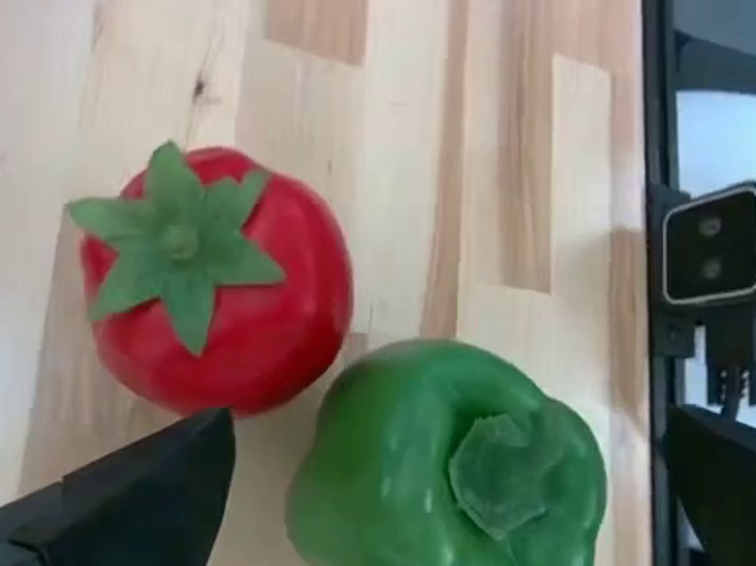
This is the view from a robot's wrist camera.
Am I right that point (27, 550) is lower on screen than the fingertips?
yes
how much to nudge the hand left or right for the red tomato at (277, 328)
3.7 centimetres to the left
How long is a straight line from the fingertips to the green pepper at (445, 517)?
approx. 2.5 centimetres
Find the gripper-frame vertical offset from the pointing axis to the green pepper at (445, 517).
2.4 centimetres down
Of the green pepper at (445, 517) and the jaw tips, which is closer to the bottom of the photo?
the green pepper at (445, 517)
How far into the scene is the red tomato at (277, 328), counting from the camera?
approx. 13.4 centimetres
